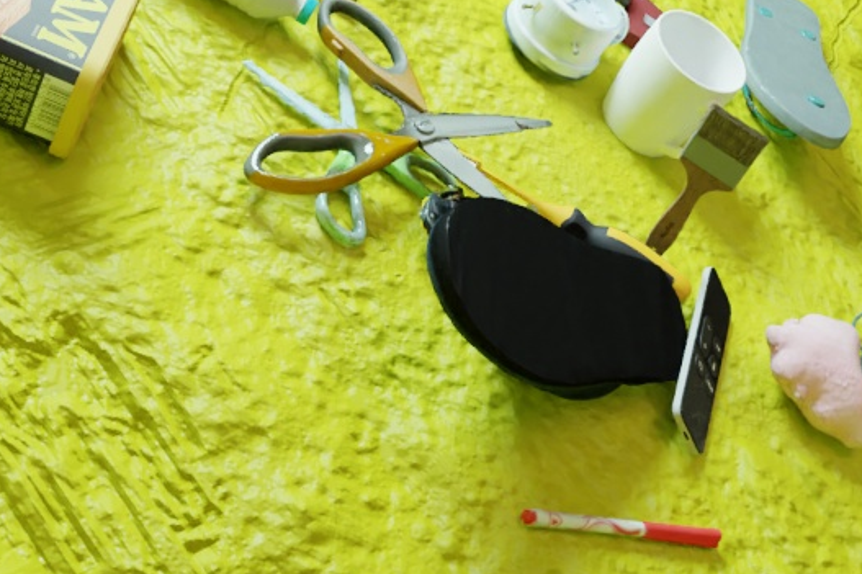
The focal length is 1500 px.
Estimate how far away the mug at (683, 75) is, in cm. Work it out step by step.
Opposite edges: (720, 30), (619, 140)
True size across the view ≈ 11.3 cm
Size in pixels = √((720 − 619)² + (140 − 30)²) = 149 px
Depth = focal length × true size / size in pixels = 1500 × 11.3 / 149 = 113.8 cm
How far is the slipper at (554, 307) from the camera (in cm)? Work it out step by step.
Opposite edges: (429, 276), (686, 324)
True size across the view ≈ 16.2 cm
Size in pixels = √((686 − 429)² + (324 − 276)²) = 261 px
Depth = focal length × true size / size in pixels = 1500 × 16.2 / 261 = 93.1 cm
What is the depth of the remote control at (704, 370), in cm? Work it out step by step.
Opposite edges: (718, 275), (686, 435)
True size across the view ≈ 11.1 cm
Size in pixels = √((718 − 686)² + (435 − 275)²) = 163 px
Depth = focal length × true size / size in pixels = 1500 × 11.1 / 163 = 102.1 cm
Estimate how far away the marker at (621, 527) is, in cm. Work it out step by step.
Opposite edges: (519, 517), (721, 540)
True size across the view ≈ 12.2 cm
Size in pixels = √((721 − 519)² + (540 − 517)²) = 203 px
Depth = focal length × true size / size in pixels = 1500 × 12.2 / 203 = 90.1 cm
